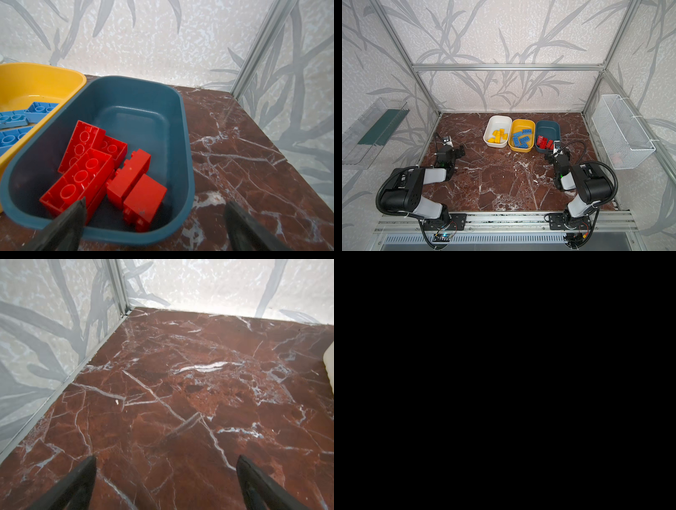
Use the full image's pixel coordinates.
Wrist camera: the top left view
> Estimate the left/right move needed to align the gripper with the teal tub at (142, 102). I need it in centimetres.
1.9 cm left, approximately.
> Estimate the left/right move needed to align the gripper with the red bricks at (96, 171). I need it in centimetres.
5.8 cm left, approximately.
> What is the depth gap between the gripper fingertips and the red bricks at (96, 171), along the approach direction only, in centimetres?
Looks like 5.3 cm.
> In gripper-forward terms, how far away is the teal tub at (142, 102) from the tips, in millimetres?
I'd say 227 mm.
